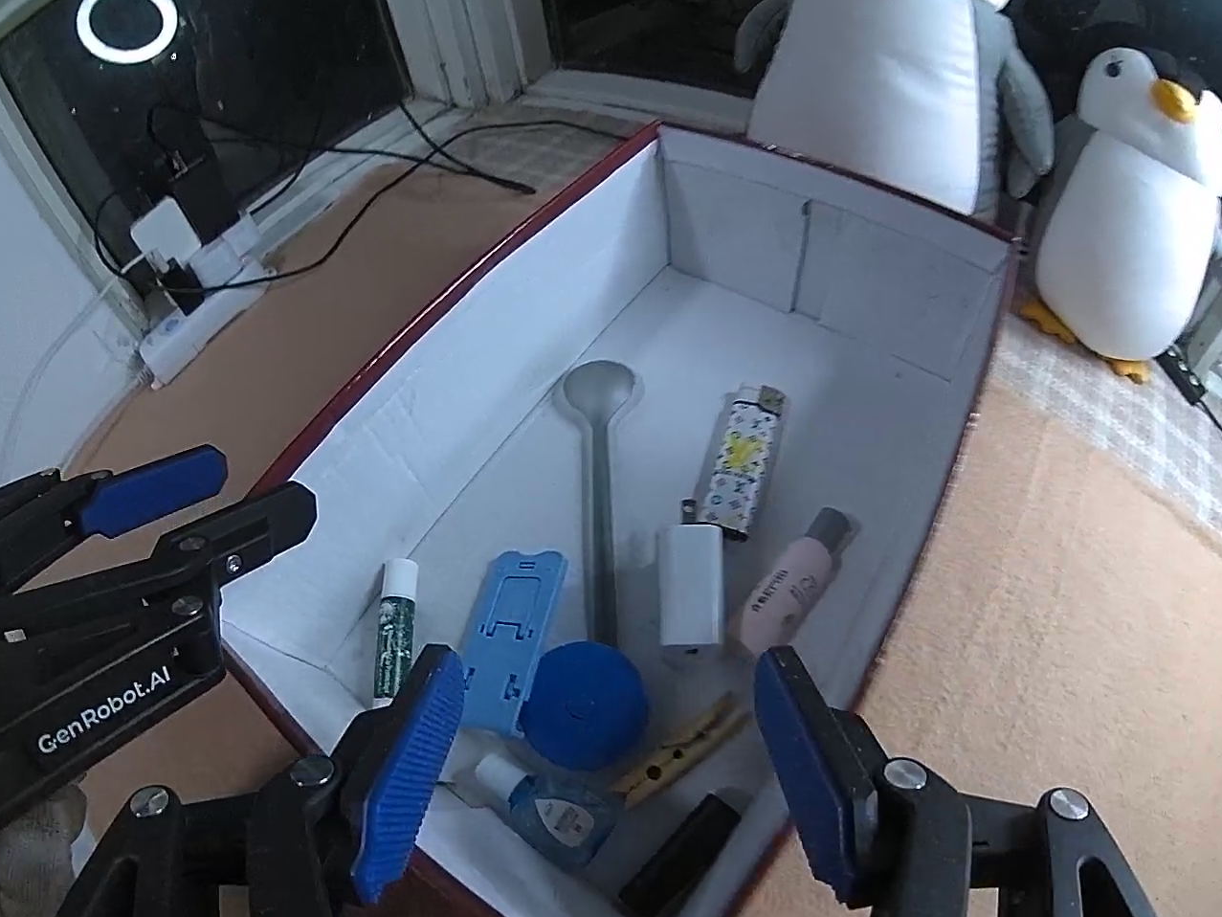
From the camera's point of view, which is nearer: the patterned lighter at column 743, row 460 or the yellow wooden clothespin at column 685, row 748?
yellow wooden clothespin

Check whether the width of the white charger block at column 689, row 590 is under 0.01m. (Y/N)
N

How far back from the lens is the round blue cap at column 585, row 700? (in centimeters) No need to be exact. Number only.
21

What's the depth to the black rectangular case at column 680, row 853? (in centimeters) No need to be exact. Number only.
19

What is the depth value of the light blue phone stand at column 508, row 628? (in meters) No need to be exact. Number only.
0.23

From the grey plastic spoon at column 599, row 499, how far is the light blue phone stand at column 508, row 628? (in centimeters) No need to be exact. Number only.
7

